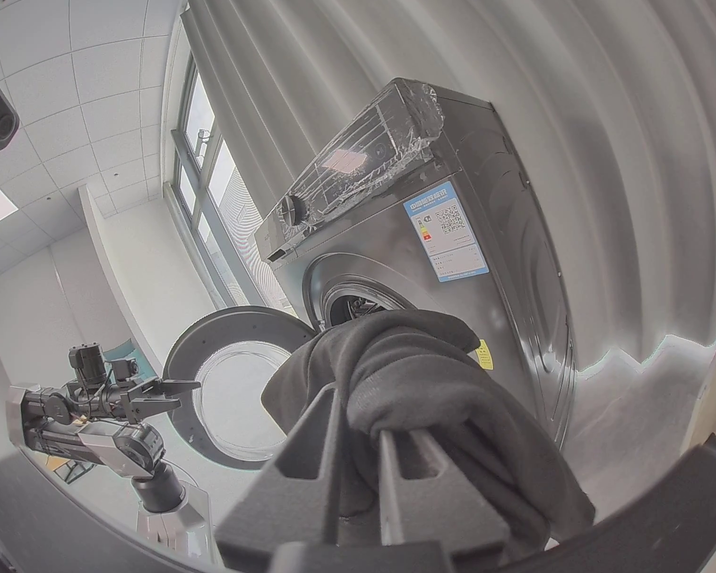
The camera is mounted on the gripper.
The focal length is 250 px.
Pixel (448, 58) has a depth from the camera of 44 centimeters.
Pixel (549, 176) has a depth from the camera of 45 centimeters.
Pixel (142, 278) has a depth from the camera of 289 centimeters.
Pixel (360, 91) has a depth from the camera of 68 centimeters.
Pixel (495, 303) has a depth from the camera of 26 centimeters.
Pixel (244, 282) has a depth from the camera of 272 centimeters.
